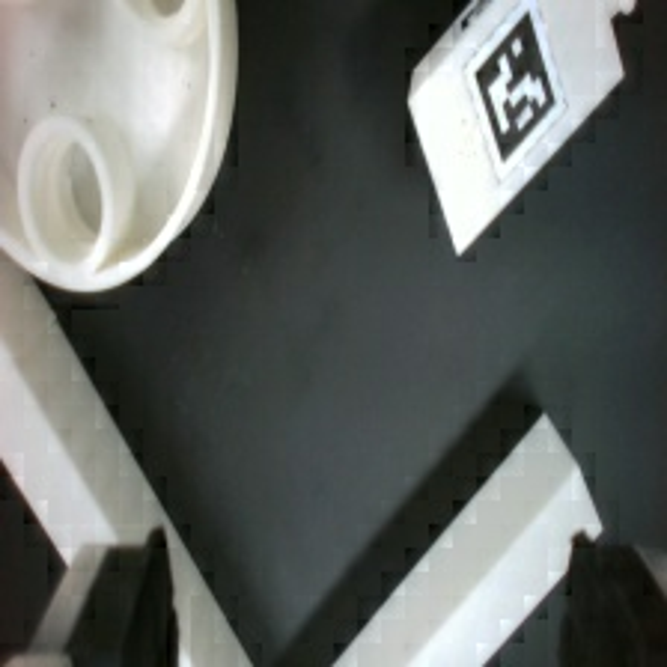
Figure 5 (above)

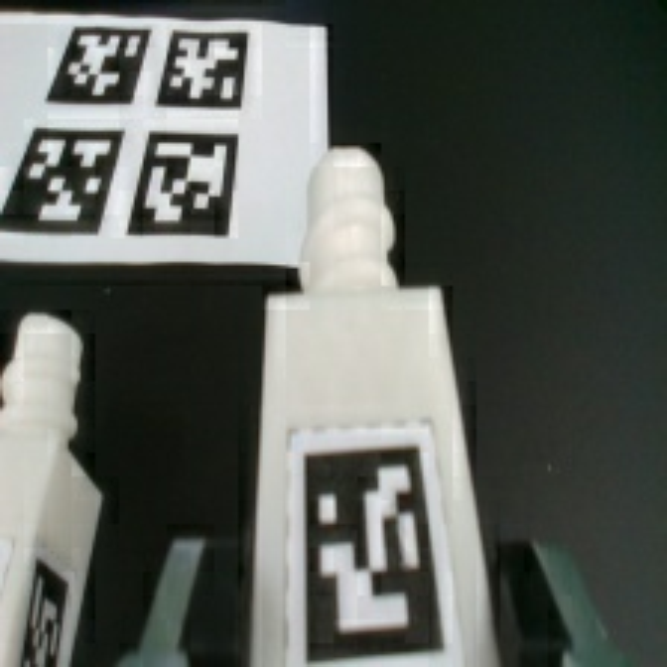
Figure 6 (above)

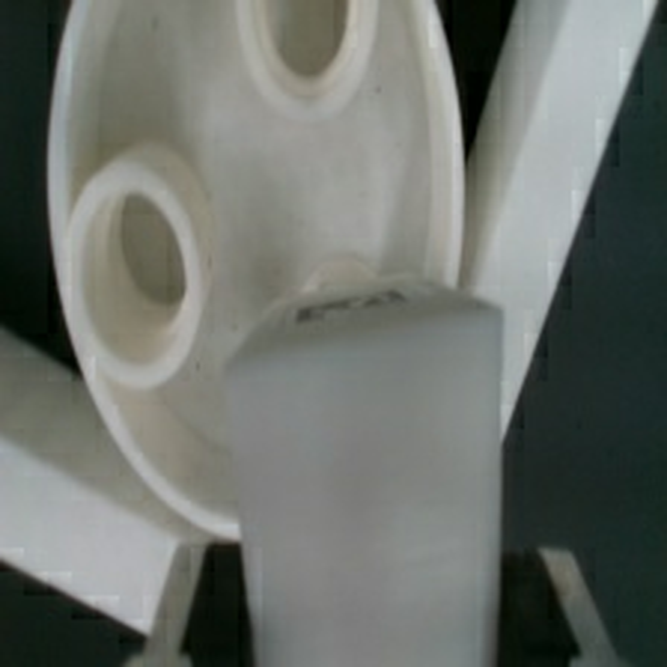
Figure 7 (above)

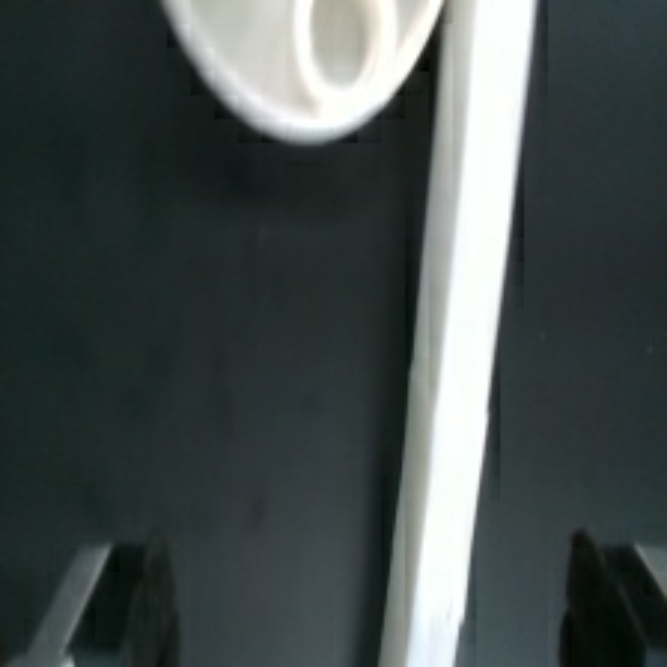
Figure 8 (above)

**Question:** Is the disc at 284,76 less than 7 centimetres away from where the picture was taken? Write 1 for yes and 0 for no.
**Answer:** 0

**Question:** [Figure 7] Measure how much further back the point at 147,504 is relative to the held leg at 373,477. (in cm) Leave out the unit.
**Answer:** 6.1

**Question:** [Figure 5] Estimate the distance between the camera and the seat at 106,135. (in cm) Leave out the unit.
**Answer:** 16.6

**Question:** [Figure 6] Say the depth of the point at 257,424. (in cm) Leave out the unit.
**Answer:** 18.7

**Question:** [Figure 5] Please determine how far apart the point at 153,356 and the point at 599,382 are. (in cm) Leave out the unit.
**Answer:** 19.7

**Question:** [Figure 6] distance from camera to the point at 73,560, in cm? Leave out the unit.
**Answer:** 15.1

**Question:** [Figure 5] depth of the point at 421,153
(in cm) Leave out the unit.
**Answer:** 19.2

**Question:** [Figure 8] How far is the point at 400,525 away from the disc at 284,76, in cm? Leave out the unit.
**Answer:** 11.9

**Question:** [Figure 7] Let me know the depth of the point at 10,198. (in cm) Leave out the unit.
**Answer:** 14.1

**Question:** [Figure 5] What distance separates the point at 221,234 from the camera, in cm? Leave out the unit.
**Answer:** 19.4

